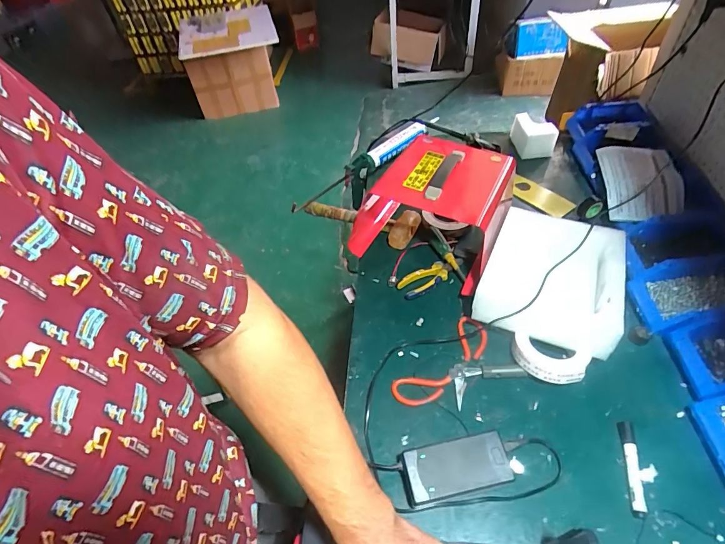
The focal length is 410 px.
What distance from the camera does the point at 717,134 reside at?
1.249 m

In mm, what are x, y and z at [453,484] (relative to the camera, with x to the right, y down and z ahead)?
(126, 294, 564)

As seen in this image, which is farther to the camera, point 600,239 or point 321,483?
point 600,239

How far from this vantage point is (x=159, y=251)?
0.253 m

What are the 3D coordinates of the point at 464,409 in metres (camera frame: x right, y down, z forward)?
(0.169, 0.228, 0.673)

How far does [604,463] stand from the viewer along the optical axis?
604 mm

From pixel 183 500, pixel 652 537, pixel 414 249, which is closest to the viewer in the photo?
pixel 183 500

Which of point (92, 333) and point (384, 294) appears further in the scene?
point (384, 294)

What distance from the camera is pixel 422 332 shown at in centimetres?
77.7

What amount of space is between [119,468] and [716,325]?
83.6 centimetres

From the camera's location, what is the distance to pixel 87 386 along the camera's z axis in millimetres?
186

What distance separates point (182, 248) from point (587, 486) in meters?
0.638

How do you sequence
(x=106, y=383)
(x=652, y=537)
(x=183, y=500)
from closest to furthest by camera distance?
1. (x=106, y=383)
2. (x=183, y=500)
3. (x=652, y=537)

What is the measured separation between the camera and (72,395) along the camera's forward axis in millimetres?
177

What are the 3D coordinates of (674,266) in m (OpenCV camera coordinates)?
(0.561, -0.010, 0.735)

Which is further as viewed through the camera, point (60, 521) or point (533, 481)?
point (533, 481)

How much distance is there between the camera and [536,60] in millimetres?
2248

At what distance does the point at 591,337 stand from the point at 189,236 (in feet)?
2.109

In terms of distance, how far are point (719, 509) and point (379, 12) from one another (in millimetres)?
2258

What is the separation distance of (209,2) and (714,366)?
247.6 cm

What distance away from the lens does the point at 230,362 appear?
327mm

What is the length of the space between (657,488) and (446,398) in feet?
1.019

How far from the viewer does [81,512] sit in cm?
17.8
